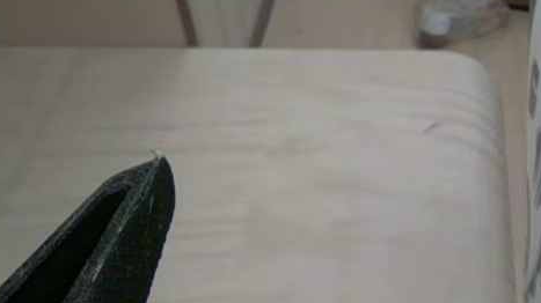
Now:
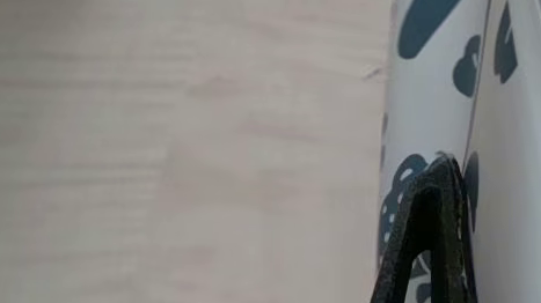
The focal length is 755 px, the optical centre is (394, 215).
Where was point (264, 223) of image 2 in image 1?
[336, 269]
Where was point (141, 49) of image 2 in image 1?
[226, 115]
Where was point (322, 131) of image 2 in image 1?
[385, 183]
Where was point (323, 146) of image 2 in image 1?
[387, 197]
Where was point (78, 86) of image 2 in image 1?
[173, 151]
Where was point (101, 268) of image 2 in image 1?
out of view
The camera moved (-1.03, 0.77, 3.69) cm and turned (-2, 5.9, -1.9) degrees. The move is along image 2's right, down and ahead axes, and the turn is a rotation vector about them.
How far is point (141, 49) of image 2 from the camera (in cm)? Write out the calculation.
In image 1: (226, 115)
Lens distortion: small
Without the rotation = (226, 115) rotated by (2, -5.9, 1.9) degrees = (145, 78)
Parallax in y = 78 − 49 = 29 px
Pixels from centre = 78 − 215 = -137 px
Depth = (focal length × move down − pixels from centre × move ahead) / parallax = (755 × 0.77 − (-137) × 3.69) / 29 = (581.35 − (-505.53)) / 29 = 1086.88 / 29 = 37.5 cm
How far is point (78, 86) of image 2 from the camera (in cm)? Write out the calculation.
In image 1: (173, 151)
Lens distortion: small
Without the rotation = (173, 151) rotated by (2, -5.9, 1.9) degrees = (87, 113)
Parallax in y = 113 − 86 = 27 px
Pixels from centre = 113 − 215 = -102 px
Depth = (focal length × move down − pixels from centre × move ahead) / parallax = (755 × 0.77 − (-102) × 3.69) / 27 = (581.35 − (-376.38)) / 27 = 957.73 / 27 = 35.5 cm
